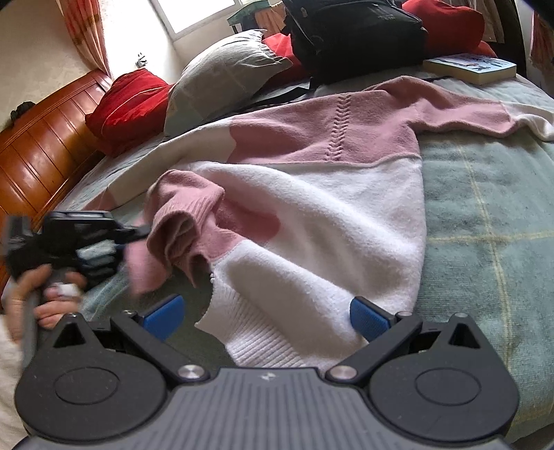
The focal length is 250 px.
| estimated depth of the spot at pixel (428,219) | 18.8 cm |
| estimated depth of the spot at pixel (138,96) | 98.2 cm |
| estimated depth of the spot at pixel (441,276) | 15.1 cm |
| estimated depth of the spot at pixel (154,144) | 77.4 cm |
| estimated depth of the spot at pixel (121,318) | 7.8 cm |
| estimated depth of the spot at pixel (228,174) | 28.0 cm |
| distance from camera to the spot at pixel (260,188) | 25.5 cm |
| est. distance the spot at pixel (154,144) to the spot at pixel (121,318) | 84.5 cm |
